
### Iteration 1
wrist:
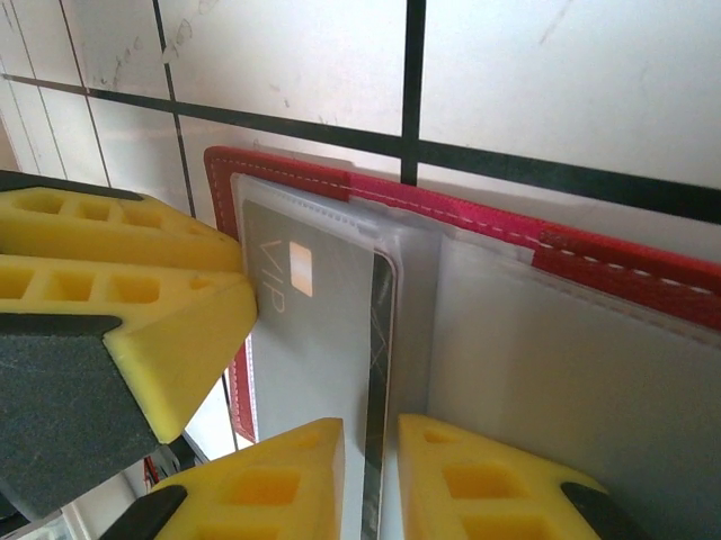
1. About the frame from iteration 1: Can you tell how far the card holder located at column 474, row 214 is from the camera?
Approx. 2.9 inches
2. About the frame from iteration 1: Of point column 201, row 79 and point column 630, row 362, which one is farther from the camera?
Point column 201, row 79

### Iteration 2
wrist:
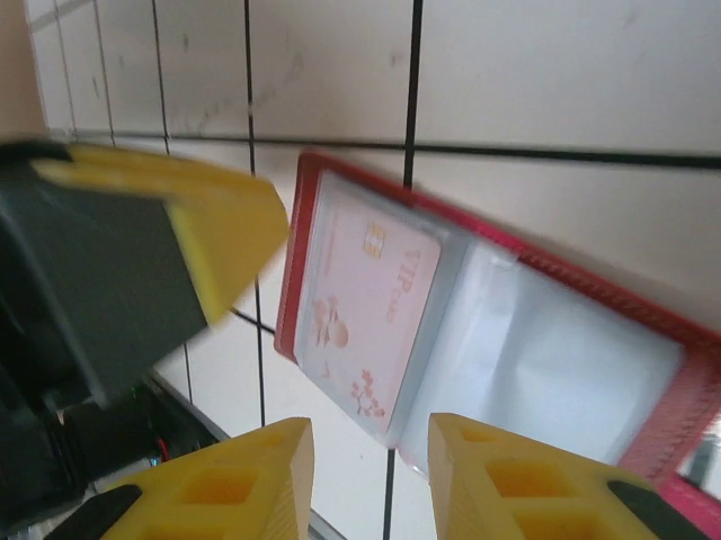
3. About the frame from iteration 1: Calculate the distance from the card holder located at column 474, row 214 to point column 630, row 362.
Approx. 1.2 inches

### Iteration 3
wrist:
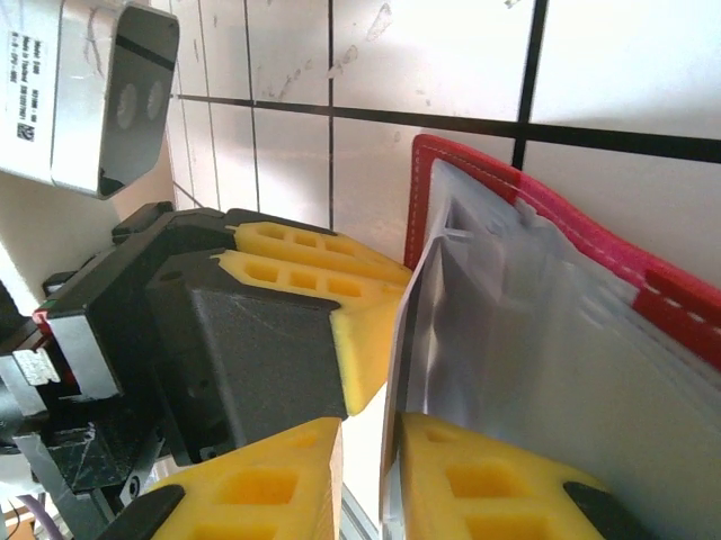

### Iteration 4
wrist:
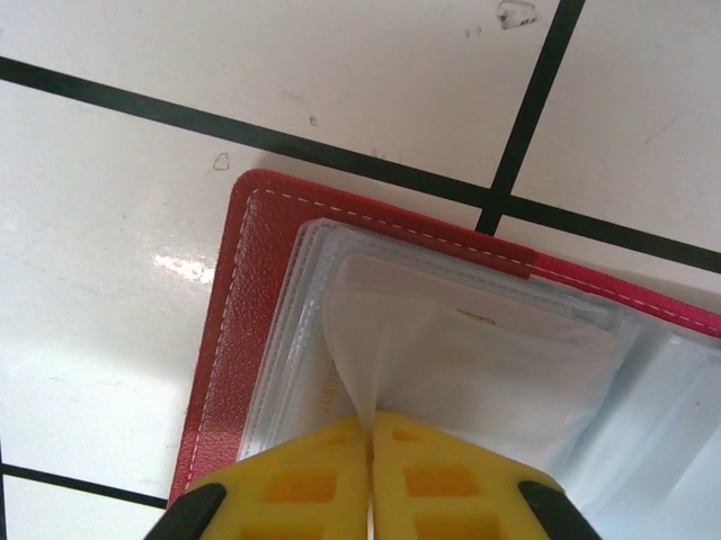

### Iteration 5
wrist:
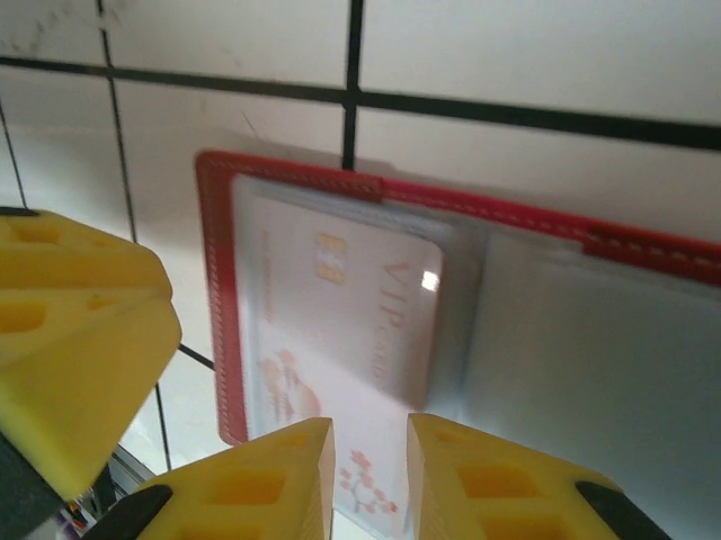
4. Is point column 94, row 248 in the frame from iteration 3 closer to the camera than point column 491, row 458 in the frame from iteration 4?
No
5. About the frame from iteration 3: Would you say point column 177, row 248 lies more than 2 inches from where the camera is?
Yes
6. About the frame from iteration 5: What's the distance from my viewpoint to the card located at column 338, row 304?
Approx. 4.2 inches
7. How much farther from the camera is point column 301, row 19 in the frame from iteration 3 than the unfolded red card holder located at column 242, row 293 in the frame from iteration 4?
4.1 inches
